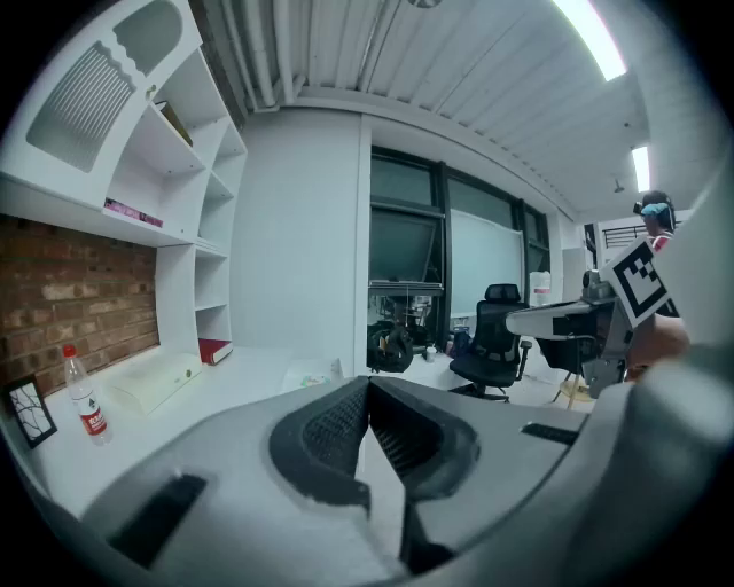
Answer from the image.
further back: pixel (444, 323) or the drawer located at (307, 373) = pixel (444, 323)
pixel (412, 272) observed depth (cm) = 189.2
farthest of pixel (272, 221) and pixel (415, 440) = pixel (272, 221)
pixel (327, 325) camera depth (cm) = 125.2
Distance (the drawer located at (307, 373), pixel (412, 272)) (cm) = 147.8
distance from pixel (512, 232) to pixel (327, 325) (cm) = 302.8
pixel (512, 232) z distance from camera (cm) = 221.3
